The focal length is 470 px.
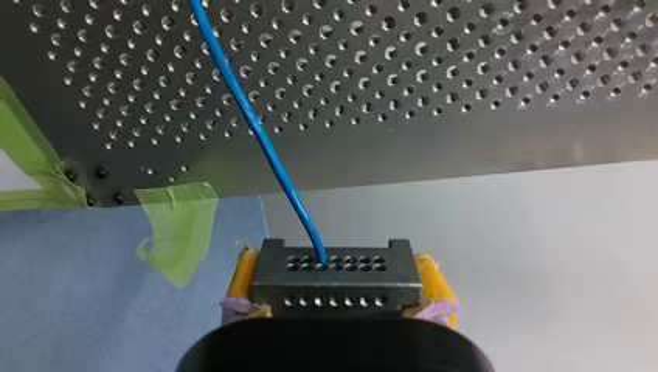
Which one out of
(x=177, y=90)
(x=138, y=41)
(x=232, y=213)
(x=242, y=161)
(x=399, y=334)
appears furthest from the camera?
(x=232, y=213)

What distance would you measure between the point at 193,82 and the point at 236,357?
0.294 meters

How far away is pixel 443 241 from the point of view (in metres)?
0.689

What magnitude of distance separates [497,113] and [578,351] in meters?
0.536

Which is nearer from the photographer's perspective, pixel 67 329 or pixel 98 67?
pixel 98 67

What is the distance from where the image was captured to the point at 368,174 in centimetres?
38.7

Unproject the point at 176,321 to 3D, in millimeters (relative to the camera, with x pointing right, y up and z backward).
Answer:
(-202, -160, -610)

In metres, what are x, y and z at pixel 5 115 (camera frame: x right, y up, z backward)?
(-0.253, 0.065, -0.363)

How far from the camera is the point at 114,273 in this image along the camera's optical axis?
1.901 ft

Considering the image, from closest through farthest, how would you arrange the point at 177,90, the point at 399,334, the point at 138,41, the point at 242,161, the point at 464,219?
the point at 399,334 < the point at 138,41 < the point at 177,90 < the point at 242,161 < the point at 464,219

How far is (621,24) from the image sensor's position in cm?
29.0

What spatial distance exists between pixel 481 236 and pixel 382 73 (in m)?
0.419

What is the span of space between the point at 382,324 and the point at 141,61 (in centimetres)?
30.3

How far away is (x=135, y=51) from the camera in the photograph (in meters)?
0.320

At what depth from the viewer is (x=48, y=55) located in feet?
1.064

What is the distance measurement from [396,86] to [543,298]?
0.518 meters

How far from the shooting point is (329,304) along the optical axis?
0.113m

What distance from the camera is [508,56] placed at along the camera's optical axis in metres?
0.309

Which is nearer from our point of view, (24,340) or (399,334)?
(399,334)

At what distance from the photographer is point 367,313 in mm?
114

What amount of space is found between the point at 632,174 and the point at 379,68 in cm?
43.4

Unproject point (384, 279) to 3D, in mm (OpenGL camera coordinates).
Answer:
(13, -20, -113)

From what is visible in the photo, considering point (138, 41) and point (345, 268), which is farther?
point (138, 41)
